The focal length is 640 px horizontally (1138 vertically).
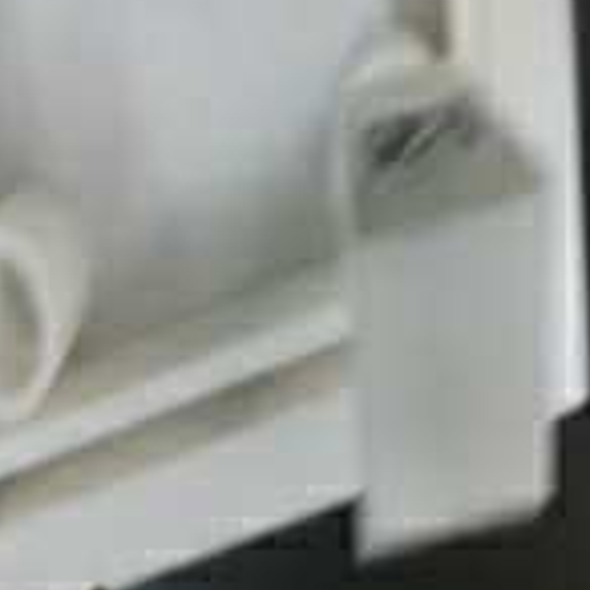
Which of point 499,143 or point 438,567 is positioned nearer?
point 499,143

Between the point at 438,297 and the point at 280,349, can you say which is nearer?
the point at 438,297

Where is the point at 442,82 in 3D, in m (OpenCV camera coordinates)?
(0.033, -0.027, 0.143)

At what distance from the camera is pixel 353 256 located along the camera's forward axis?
0.329ft

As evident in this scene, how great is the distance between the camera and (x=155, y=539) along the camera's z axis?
0.206 metres

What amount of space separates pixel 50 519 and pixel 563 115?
0.168 meters

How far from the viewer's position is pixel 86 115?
0.208 m

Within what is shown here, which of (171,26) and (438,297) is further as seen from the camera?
(171,26)

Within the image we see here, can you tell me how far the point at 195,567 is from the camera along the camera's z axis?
240 mm

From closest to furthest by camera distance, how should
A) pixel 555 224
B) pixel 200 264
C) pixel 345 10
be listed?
pixel 555 224
pixel 345 10
pixel 200 264

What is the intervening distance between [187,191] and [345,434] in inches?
2.66

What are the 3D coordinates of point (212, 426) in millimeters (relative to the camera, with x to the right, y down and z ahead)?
(-25, 23, 199)

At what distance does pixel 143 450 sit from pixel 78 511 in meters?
0.023

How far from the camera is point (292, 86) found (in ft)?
0.657

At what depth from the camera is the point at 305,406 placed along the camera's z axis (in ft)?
0.632

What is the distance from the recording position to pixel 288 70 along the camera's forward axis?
199 mm

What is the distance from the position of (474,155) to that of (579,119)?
0.340 ft

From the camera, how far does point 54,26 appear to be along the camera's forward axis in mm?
203

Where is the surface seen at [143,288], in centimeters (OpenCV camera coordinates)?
(-5.0, -0.1, 21.8)

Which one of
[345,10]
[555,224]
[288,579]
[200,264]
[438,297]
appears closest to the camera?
[438,297]

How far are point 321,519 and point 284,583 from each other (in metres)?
0.021

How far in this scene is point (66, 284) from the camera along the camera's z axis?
0.200m
